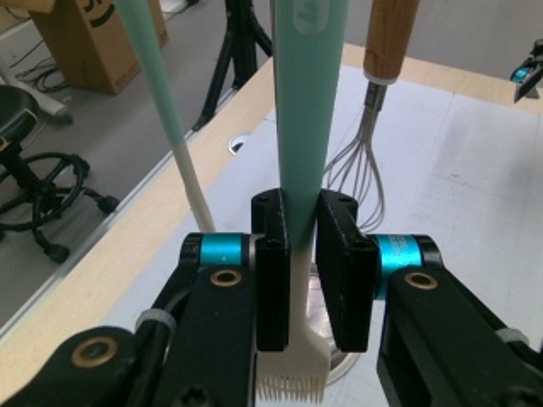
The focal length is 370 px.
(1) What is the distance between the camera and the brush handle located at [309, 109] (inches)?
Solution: About 3.3 inches from the camera.
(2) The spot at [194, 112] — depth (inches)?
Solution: Somewhere near 62.3 inches.
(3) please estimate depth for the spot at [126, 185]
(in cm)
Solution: I'd say 134.7 centimeters.
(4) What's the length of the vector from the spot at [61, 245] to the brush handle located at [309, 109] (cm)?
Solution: Looks like 132.8 centimeters.
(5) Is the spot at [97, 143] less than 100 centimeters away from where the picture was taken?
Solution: No.
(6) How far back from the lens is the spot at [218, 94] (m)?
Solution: The spot at [218, 94] sits about 1.509 meters away.
